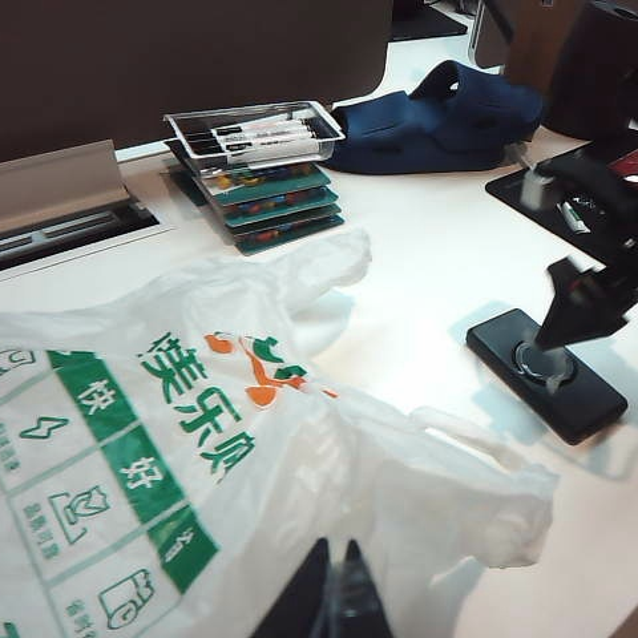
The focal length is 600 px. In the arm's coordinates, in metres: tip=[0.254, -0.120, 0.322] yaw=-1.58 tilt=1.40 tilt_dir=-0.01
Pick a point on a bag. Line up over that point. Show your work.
Bag: pixel (157, 439)
Where the gripper would land: below the image
Error right in the image ≈ -0.102 m
Error up in the image ≈ 0.143 m
Image right, in the arm's axes = (cos(yaw), sin(yaw)) = (cos(-1.58), sin(-1.58)) = (-0.009, -1.000)
Image up, in the arm's axes = (-sin(yaw), cos(yaw)) = (1.000, -0.009)
Move = error right * image right + error up * image up = -0.102 * (-0.009, -1.000) + 0.143 * (1.000, -0.009) = (0.144, 0.101) m
Target = tip + move = (0.254, -0.120) + (0.144, 0.101) = (0.398, -0.019) m
Length of the move = sqrt(0.144^2 + 0.101^2) = 0.176 m
Lined up before the move (within 0.02 m)? 0.176 >= 0.02, so no
